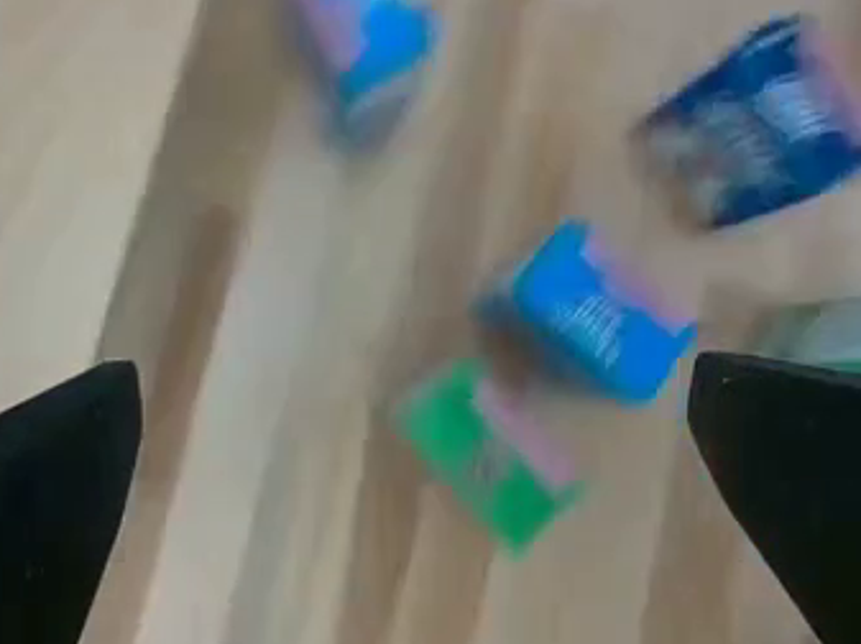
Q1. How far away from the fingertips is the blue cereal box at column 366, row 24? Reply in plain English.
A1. 27.2 cm from the fingertips.

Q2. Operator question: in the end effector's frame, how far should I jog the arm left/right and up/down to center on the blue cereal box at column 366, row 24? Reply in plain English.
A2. Go 0.2 cm right and 2.6 cm up.

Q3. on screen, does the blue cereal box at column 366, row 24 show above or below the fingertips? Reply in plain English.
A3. The blue cereal box at column 366, row 24 appears above the fingertips in the picture.

